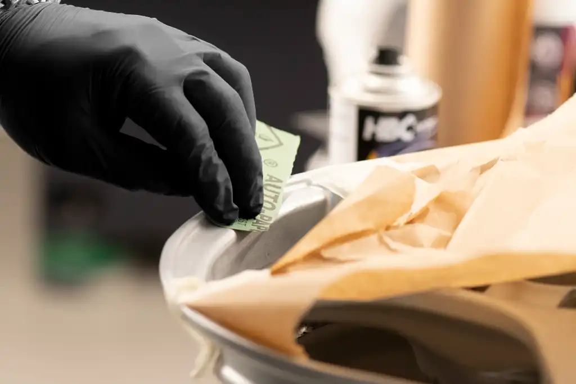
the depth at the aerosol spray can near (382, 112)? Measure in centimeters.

Depth: 59.1 centimeters.

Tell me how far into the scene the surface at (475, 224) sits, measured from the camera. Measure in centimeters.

Roughly 39.5 centimeters from the viewpoint.

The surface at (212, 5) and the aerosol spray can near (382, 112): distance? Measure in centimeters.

Straight line: 23.5 centimeters.

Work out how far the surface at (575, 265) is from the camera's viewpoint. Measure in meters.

Estimated at 0.365 meters.

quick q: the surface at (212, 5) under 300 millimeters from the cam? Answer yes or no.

no

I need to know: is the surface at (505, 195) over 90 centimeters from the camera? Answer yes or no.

no

